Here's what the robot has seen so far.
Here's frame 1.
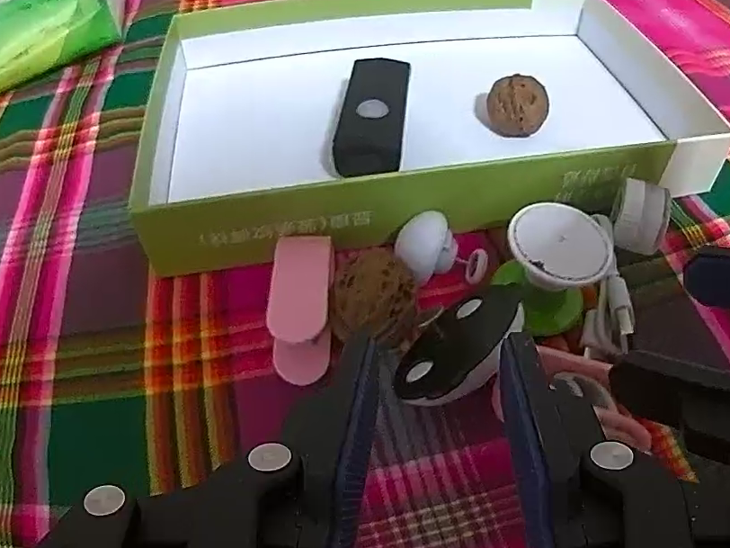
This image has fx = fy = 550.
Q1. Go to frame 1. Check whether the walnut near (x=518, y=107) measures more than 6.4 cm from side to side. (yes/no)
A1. no

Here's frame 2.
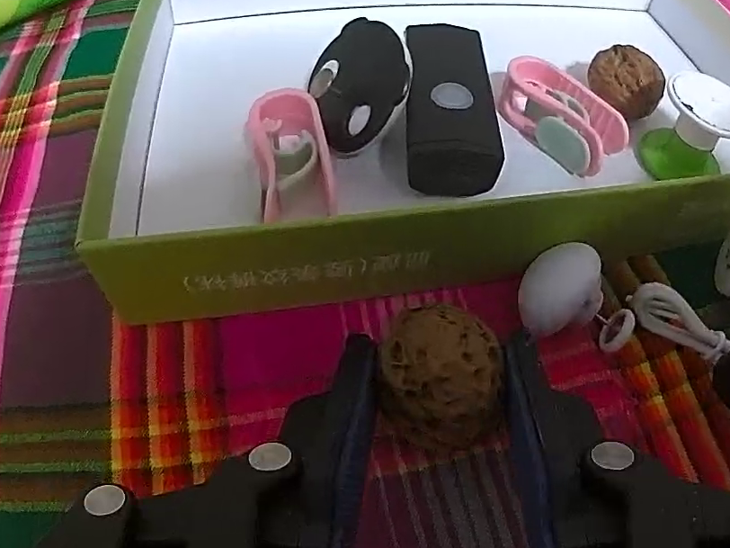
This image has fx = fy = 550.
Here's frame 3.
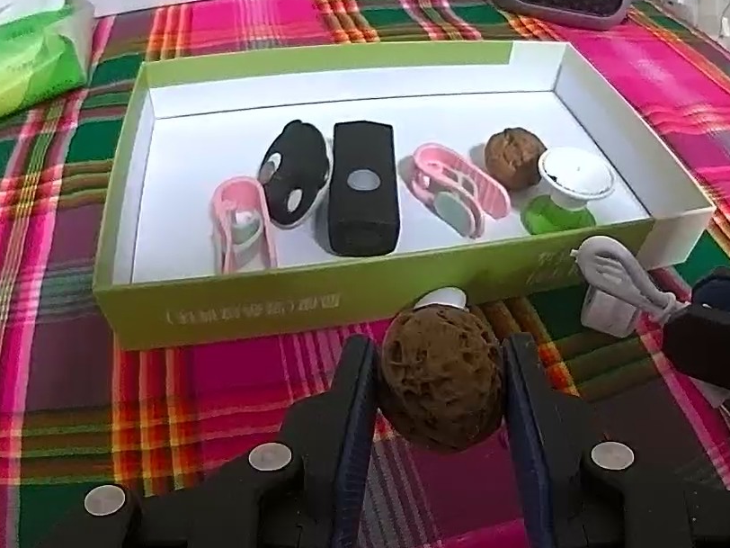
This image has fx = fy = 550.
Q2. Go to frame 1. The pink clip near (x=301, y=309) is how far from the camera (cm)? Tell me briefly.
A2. Approximately 15.5 cm.

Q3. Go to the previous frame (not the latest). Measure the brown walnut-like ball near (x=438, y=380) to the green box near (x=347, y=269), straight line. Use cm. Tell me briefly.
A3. My estimate is 3.7 cm.

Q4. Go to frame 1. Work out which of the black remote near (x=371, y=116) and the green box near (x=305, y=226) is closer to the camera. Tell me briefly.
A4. The green box is nearer.

